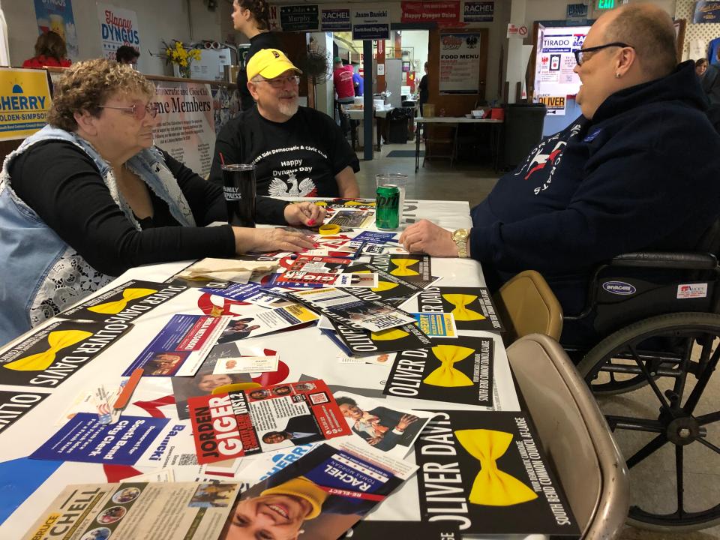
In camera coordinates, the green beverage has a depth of 192 cm.
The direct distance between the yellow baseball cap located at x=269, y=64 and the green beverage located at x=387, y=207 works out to 96 cm.
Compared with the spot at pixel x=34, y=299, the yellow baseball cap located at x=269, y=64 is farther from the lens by 92 cm.
